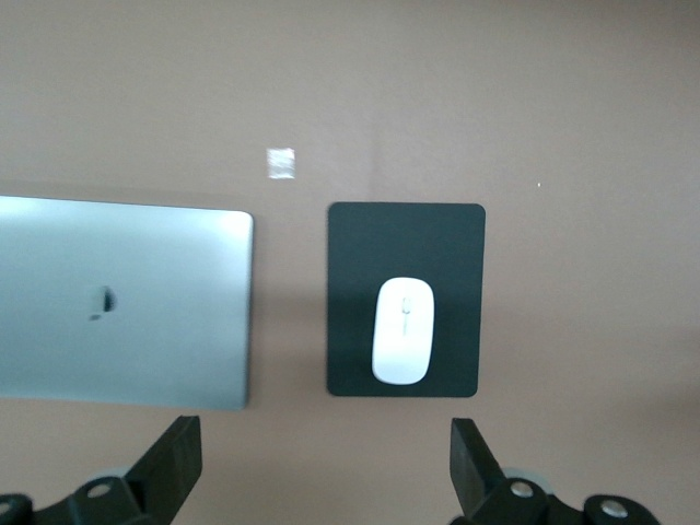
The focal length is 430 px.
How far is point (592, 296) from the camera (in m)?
0.442
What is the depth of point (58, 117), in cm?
42.1
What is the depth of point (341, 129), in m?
0.423
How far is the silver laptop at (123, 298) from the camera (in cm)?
45.4
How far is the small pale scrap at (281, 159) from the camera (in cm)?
43.0
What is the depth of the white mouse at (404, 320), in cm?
45.4
